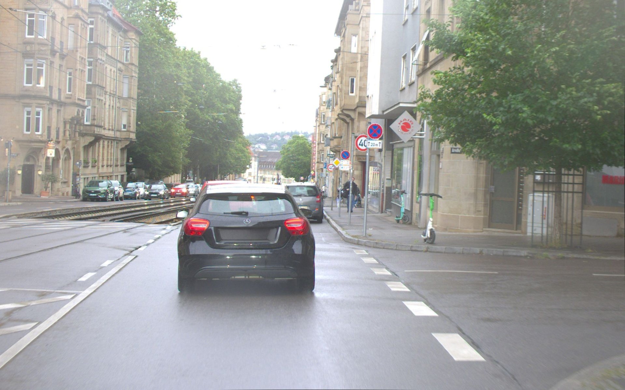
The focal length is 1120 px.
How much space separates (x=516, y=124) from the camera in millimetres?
22249

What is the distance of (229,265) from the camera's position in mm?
13507

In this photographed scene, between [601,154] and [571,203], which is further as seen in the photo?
[571,203]

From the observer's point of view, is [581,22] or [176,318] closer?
[176,318]

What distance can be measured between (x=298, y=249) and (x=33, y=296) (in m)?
3.30

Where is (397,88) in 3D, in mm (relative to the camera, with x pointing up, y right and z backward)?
(4396, 3758, -48106)

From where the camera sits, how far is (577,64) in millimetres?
22623

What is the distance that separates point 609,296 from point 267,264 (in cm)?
421

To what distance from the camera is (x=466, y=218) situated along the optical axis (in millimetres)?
31850

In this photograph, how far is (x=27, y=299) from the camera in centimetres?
1333

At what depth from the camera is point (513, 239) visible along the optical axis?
1076 inches

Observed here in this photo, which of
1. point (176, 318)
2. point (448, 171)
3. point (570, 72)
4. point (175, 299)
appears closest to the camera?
point (176, 318)

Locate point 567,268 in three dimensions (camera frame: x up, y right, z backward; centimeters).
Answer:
(-130, 436, -1891)

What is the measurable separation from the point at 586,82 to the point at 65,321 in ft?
44.9

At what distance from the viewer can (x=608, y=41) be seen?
72.1ft

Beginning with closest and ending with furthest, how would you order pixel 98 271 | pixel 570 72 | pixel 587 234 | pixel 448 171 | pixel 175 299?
pixel 175 299 → pixel 98 271 → pixel 570 72 → pixel 587 234 → pixel 448 171

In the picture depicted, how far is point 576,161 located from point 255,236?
11.7m

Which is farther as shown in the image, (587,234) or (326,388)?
(587,234)

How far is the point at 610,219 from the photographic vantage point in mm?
28524

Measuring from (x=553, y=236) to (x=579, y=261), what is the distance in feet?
11.1

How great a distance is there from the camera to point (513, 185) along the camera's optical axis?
31.2 metres

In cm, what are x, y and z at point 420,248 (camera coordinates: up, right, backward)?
(-128, 244, -2479)

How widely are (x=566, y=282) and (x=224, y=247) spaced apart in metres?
5.25
